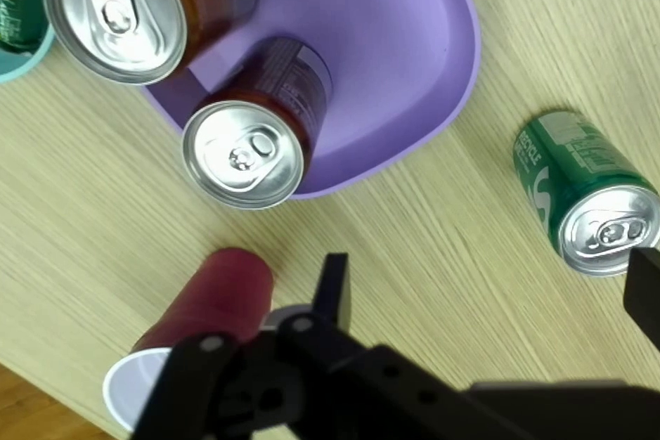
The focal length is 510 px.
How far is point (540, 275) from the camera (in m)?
0.399
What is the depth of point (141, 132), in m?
0.339
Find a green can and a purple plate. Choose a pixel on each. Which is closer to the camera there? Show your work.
Green can: at (594, 199), depth ≈ 24.5 cm
Purple plate: at (385, 17), depth ≈ 29.8 cm
Compare the depths: 24.5 < 29.8
Closer: green can
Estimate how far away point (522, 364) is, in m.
0.451
